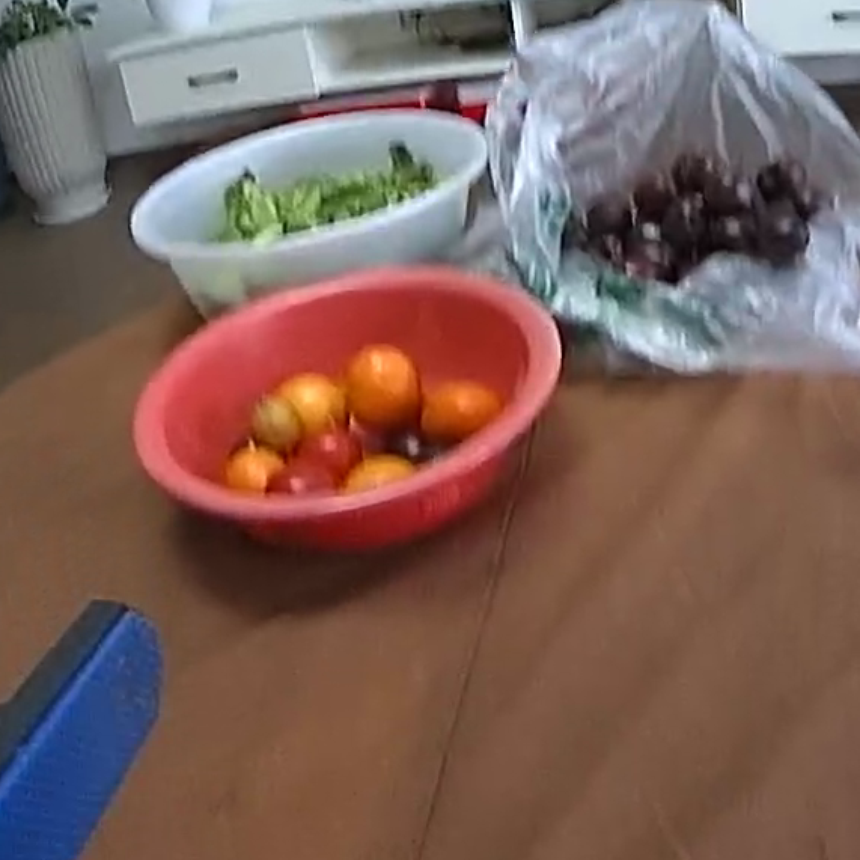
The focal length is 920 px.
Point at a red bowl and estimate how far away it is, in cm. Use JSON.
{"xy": [463, 327], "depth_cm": 46.9}
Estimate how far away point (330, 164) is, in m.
0.670
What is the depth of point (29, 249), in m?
2.129
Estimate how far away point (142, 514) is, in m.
0.420
